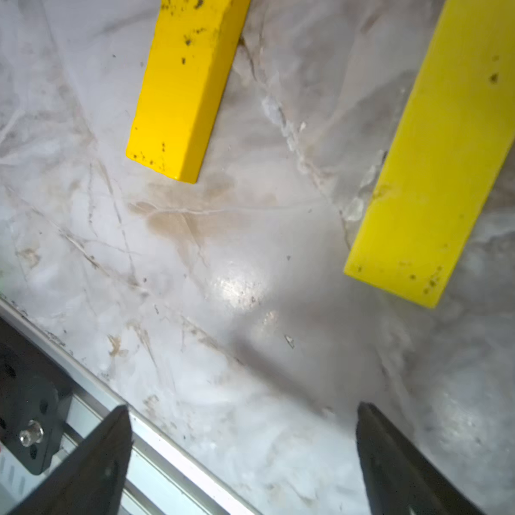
the long yellow wooden block located at (496,40) forward offset from the gripper tips along the tool axis (cm)	3.2
required vertical gripper shift to the long yellow wooden block located at (496,40), wrist frame (cm)	up: 10.2
L/R of the long yellow wooden block located at (496,40) w.r.t. gripper	right
